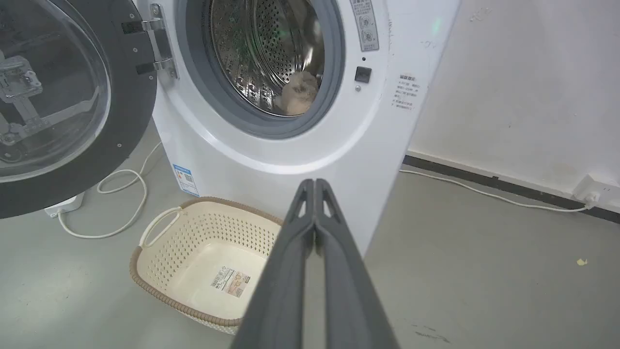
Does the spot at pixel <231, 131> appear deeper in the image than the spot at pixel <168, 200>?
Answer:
No.
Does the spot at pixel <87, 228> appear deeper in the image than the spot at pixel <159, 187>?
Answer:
No.
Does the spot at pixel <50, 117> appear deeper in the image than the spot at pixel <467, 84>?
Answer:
No.
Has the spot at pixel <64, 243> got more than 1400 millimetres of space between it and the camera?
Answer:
No.
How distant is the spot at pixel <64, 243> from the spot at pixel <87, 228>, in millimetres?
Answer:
Roughly 66 millimetres.
